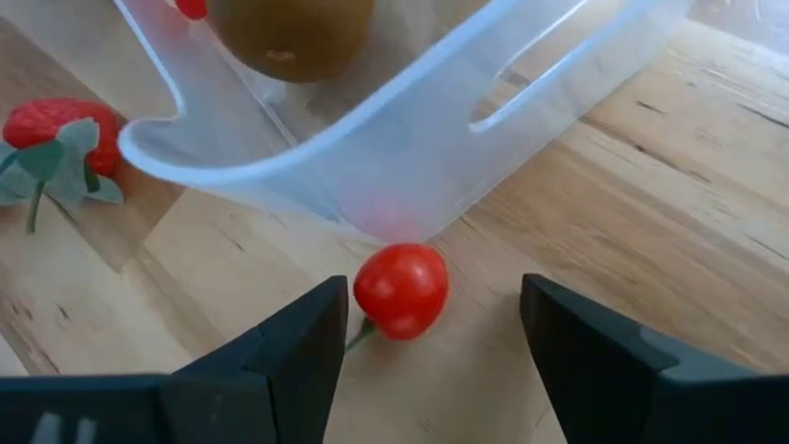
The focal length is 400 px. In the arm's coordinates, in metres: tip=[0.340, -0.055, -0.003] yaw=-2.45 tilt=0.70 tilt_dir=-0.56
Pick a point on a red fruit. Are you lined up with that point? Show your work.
Red fruit: pixel (401, 284)
Spot straight below the gripper: (440, 290)
Offset right in the image: about -0.007 m
Offset up in the image: about -0.001 m
Image right, in the arm's axes = (cos(yaw), sin(yaw)) = (cos(-2.45), sin(-2.45)) = (-0.770, -0.638)
Image up, in the arm's axes = (-sin(yaw), cos(yaw)) = (0.638, -0.770)
Move = offset right * image right + offset up * image up = -0.007 * (-0.770, -0.638) + (-0.001) * (0.638, -0.770) = (0.005, 0.005) m
Target = tip + move = (0.340, -0.055) + (0.005, 0.005) = (0.345, -0.050) m
Distance to move = sqrt(0.005^2 + 0.005^2) = 0.007 m
Lined up (within 0.02 m)? 0.007 < 0.02, so yes
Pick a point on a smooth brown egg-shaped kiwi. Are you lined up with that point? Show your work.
Smooth brown egg-shaped kiwi: pixel (294, 38)
Spot straight below the gripper: (440, 290)
Offset right in the image: about -0.032 m
Offset up in the image: about 0.062 m
Image right, in the arm's axes = (cos(yaw), sin(yaw)) = (cos(-2.45), sin(-2.45)) = (-0.770, -0.638)
Image up, in the arm's axes = (-sin(yaw), cos(yaw)) = (0.638, -0.770)
Move = offset right * image right + offset up * image up = -0.032 * (-0.770, -0.638) + 0.062 * (0.638, -0.770) = (0.064, -0.027) m
Target = tip + move = (0.340, -0.055) + (0.064, -0.027) = (0.404, -0.082) m
Distance to move = sqrt(0.064^2 + (-0.027)^2) = 0.069 m
Lined up (within 0.02 m)? 0.069 >= 0.02, so no
